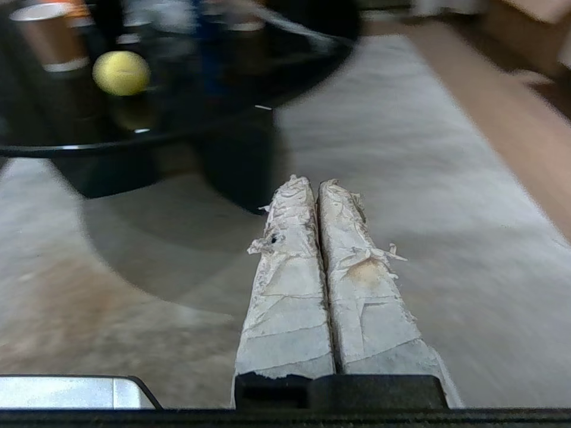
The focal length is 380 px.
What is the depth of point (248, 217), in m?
1.003
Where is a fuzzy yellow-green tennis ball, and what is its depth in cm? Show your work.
Pixel: (120, 69)
Endpoints: (121, 51), (121, 96)
Size in the image = 96 − 51 = 45 px
True size ≈ 6.5 cm
Distance from the camera = focal length × true size ÷ size in the image = 380 × 6.5 ÷ 45 = 54.9 cm
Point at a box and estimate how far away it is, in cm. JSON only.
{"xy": [530, 24], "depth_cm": 147.6}
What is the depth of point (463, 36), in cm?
171.7
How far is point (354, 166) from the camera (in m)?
1.127
